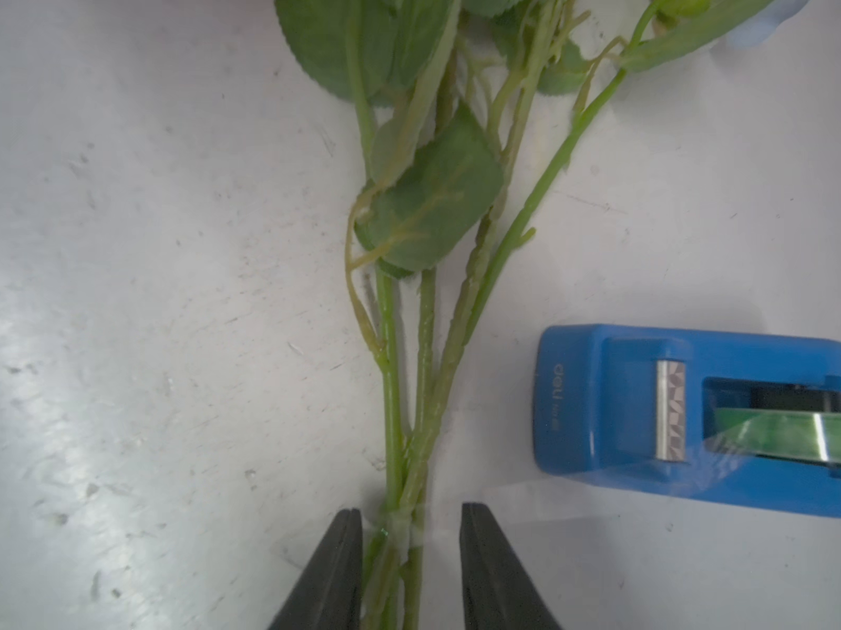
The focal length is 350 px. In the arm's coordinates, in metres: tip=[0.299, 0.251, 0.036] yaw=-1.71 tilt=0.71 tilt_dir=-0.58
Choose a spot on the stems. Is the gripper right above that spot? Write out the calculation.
Stems: at (391, 368)
Going straight down, the gripper lands at: (374, 510)
Error right in the picture ≈ 0.005 m
Error up in the picture ≈ 0.039 m
Picture right, in the arm's axes = (cos(yaw), sin(yaw)) = (cos(-1.71), sin(-1.71)) = (-0.139, -0.990)
Picture up, in the arm's axes = (-sin(yaw), cos(yaw)) = (0.990, -0.139)
Move = error right · picture right + error up · picture up = 0.005 · (-0.139, -0.990) + 0.039 · (0.990, -0.139) = (0.038, -0.010) m
Goal = tip + move = (0.299, 0.251) + (0.038, -0.010) = (0.337, 0.241) m
Length of the move = √(0.038² + (-0.010)²) = 0.039 m
Lined up (within 0.02 m)? 0.039 ≥ 0.02, so no
